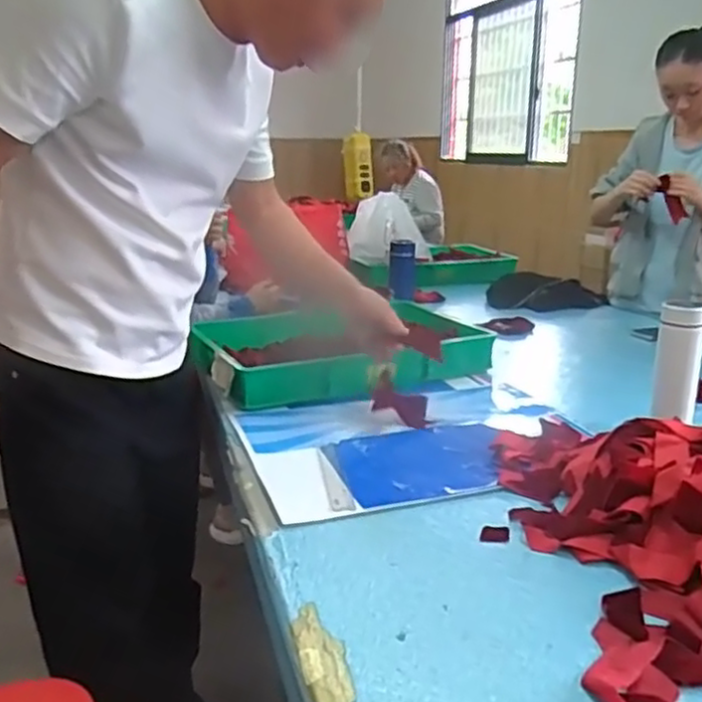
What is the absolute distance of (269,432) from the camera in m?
1.138

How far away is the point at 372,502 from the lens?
938 mm

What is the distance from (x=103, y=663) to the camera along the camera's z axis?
116.8 cm

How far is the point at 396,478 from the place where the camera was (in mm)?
1003

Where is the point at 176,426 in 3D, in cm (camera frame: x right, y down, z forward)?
(-29.4, 12.6, 118.9)

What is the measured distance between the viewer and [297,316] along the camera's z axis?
155.0 cm

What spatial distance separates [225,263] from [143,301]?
4.716 ft

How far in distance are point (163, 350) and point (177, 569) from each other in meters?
0.423

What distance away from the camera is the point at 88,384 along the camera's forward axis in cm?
107.3

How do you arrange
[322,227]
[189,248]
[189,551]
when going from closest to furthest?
1. [189,248]
2. [189,551]
3. [322,227]

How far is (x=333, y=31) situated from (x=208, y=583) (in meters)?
1.499

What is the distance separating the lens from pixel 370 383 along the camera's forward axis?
4.227ft

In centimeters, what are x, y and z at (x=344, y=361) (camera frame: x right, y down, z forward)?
(-1.2, 1.9, 129.5)

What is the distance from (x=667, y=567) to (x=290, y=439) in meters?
0.559

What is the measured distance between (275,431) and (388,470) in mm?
216

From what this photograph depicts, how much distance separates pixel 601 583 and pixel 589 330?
3.992ft

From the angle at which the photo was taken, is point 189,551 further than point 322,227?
No

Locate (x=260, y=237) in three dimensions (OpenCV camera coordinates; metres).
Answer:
(-0.159, -0.199, 1.233)

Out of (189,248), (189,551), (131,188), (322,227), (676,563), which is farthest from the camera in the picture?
(322,227)

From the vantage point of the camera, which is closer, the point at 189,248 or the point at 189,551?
the point at 189,248

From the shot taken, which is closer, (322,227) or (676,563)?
(676,563)

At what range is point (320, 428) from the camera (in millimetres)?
1160

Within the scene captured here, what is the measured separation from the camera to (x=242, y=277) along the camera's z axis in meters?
2.437
